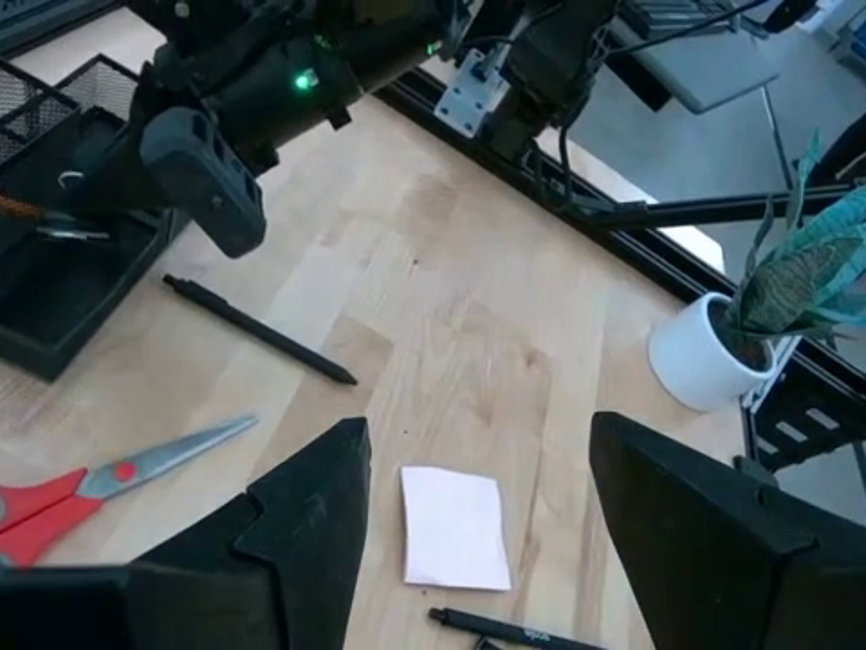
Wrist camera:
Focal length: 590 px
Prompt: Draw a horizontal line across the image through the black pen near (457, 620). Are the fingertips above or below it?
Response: Above.

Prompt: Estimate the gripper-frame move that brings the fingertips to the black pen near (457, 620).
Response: Right by 1.0 cm / down by 22.4 cm / forward by 17.0 cm.

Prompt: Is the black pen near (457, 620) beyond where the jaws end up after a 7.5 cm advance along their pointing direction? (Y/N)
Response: Y.

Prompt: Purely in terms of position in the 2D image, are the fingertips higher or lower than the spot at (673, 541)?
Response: Higher.

